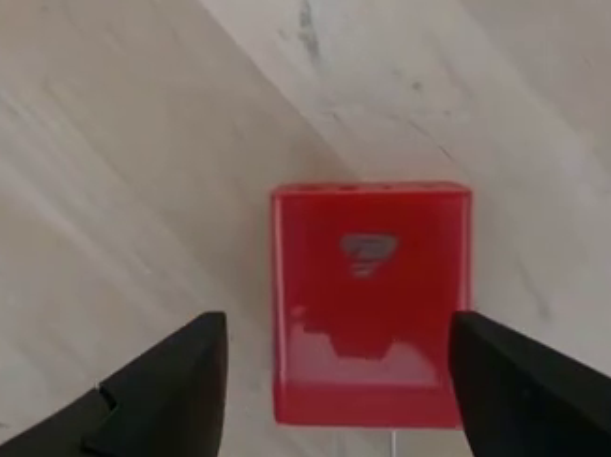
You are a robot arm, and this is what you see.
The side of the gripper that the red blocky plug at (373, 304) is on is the right.
